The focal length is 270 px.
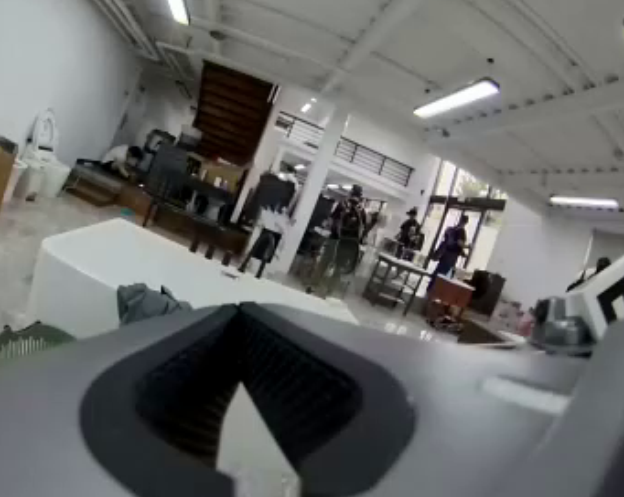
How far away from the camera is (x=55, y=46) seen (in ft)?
5.144

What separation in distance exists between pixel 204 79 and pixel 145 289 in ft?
14.307

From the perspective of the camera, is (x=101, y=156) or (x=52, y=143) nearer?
(x=52, y=143)

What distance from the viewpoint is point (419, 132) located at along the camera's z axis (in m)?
4.188

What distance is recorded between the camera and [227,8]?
221.4 cm

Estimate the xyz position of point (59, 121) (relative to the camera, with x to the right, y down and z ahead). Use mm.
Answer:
(-3158, -1479, 2262)

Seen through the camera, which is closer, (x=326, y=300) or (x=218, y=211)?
(x=326, y=300)

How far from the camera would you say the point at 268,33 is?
2651 mm

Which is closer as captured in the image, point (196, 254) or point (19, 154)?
point (196, 254)

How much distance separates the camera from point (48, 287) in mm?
689

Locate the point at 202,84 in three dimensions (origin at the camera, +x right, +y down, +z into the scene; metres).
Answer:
(-1.775, -2.766, 3.846)

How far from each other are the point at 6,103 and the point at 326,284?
4.376 meters

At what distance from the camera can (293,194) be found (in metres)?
4.174

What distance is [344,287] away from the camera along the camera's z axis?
4.043 meters

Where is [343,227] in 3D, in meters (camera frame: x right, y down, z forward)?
(0.386, -0.253, 3.517)

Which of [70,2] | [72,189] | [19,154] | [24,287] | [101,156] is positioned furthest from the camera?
[101,156]

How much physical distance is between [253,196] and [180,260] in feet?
9.373

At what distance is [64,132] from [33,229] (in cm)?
200.3

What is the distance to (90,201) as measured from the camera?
279.8 cm

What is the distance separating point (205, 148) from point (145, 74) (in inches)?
76.48

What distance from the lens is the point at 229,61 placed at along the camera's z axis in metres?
3.176

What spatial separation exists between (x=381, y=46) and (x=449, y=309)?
4338mm

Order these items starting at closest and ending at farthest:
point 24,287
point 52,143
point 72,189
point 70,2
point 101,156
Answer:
point 24,287
point 70,2
point 52,143
point 72,189
point 101,156
